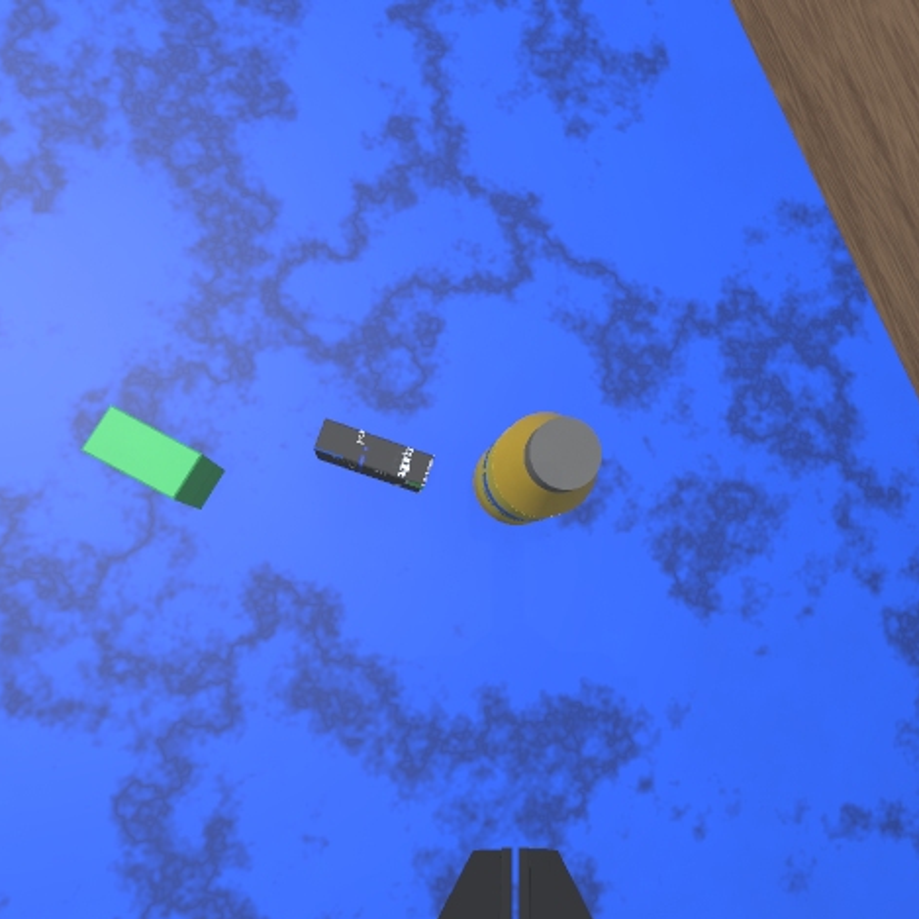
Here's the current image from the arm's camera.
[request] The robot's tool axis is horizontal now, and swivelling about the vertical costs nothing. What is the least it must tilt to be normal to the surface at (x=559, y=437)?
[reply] 90 deg
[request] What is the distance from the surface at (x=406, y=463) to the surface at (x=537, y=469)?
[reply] 0.089 meters
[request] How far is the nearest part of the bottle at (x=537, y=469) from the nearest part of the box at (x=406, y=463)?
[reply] 0.024 meters
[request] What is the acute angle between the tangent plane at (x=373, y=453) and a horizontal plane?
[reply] 1 deg
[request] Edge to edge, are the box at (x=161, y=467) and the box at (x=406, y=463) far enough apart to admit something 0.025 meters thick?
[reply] yes
